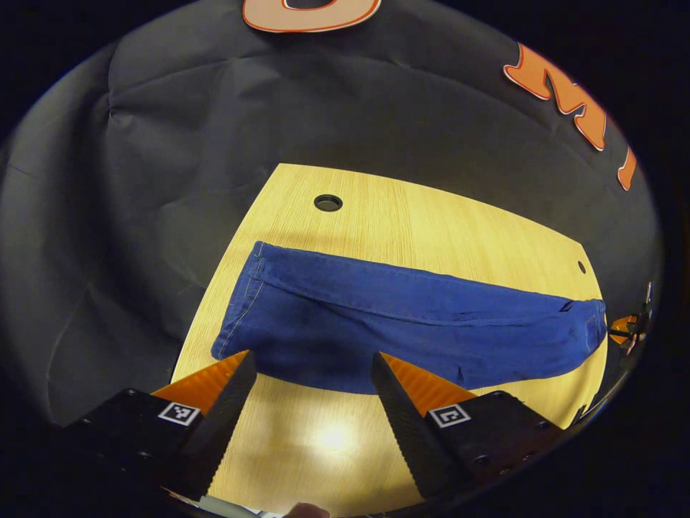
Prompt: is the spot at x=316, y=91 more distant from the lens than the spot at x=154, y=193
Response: No.

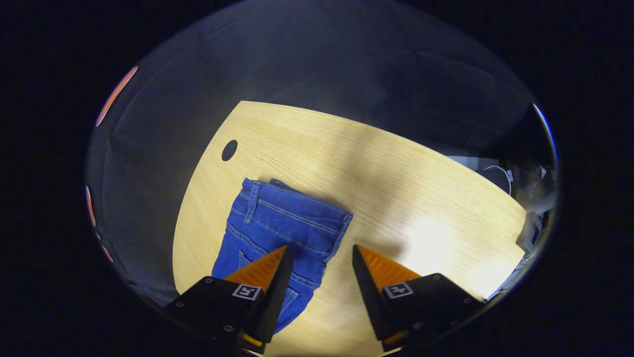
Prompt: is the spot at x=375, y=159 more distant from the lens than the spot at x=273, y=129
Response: No.

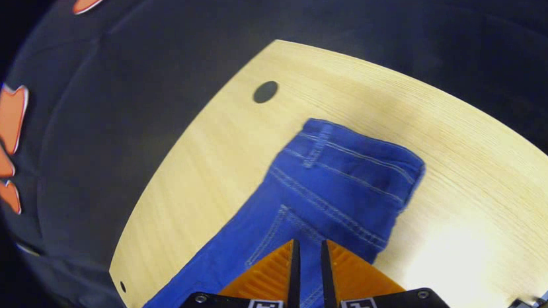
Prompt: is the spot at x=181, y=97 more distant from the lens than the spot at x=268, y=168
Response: Yes.

